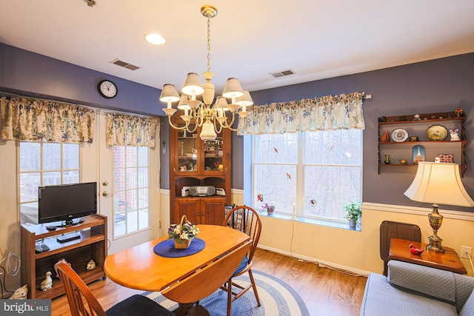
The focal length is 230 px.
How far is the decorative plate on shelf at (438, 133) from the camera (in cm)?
232.6
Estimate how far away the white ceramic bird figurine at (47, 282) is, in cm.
231.1
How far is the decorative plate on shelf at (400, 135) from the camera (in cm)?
252.5
